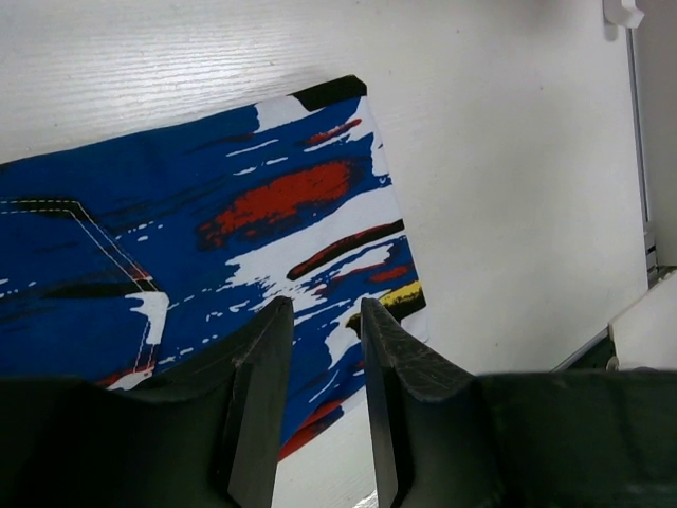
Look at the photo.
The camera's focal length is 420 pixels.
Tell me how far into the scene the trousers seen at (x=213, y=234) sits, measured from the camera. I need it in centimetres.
about 24.2 centimetres
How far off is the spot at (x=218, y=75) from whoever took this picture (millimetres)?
about 263 millimetres
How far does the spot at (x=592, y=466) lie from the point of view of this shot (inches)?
about 1.2 inches
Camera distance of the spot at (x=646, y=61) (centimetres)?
about 54.3 centimetres
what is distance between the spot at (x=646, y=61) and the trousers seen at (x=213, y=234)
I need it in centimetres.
about 61.8 centimetres
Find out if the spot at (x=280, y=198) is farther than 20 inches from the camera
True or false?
false
